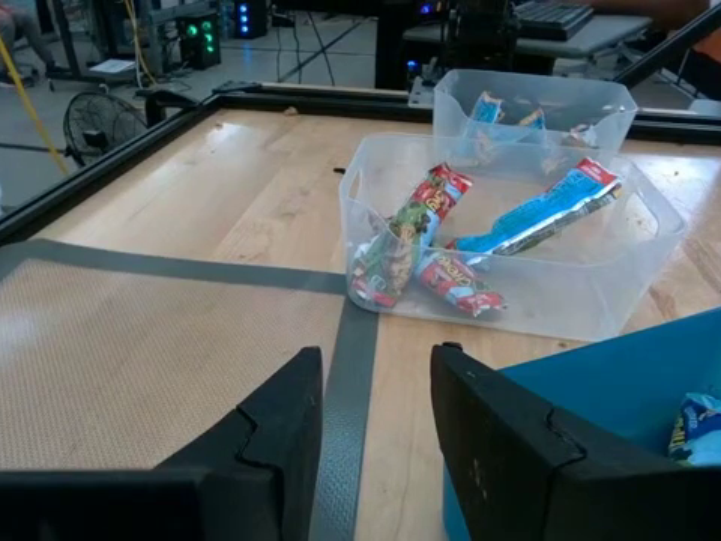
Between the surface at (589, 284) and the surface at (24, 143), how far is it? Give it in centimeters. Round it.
333
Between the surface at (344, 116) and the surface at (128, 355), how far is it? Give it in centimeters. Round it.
52
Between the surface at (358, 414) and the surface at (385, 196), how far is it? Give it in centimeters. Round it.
22
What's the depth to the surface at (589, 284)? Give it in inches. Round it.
12
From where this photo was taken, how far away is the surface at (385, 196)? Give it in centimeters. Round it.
43
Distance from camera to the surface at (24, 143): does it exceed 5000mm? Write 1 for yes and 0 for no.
0
